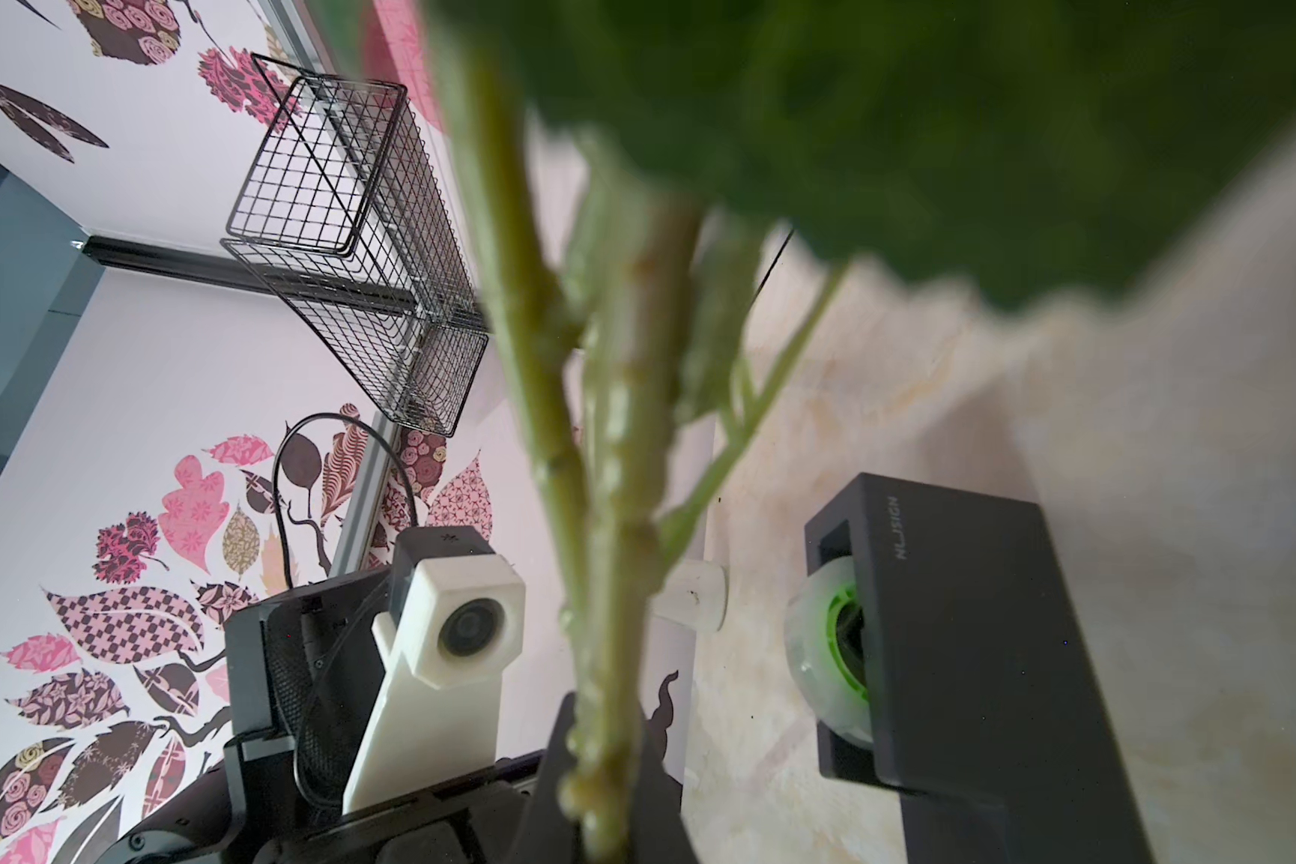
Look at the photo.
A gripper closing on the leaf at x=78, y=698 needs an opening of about 0.064 meters.
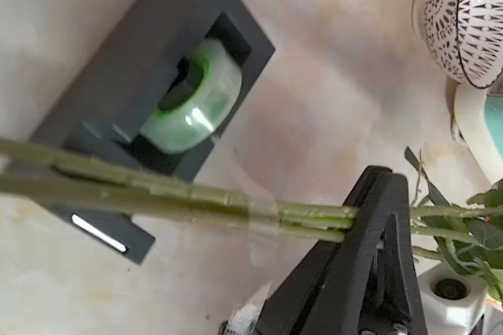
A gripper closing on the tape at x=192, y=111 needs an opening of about 0.024 meters.
